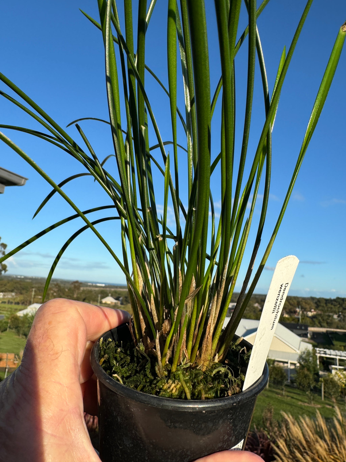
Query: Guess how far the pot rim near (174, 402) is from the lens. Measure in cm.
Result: about 18.7 centimeters
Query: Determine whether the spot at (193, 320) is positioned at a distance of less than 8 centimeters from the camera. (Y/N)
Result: N
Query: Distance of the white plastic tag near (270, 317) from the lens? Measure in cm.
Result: about 19.1 centimeters
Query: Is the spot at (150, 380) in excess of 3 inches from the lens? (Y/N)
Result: Y
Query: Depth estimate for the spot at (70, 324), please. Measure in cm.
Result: about 19.8 centimeters
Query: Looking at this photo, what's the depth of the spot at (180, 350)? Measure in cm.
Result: about 19.1 centimeters
